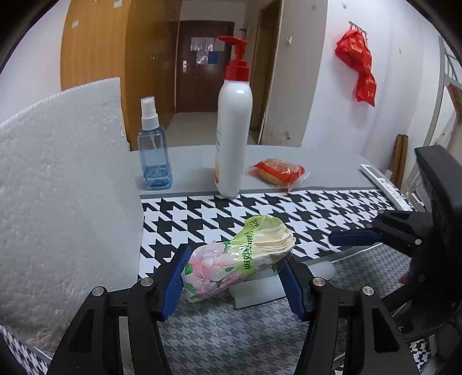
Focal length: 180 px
**Question:** Find the depth of the tall white pump bottle.
**Answer:** roughly 16.0 cm

**Question:** Please tell me how long the red snack packet at (284, 175) is.
**Answer:** roughly 8.4 cm

**Question:** Which of the two, the red snack packet at (284, 175) or the big white foam block at (80, 197), is further from the camera?
**Answer:** the red snack packet

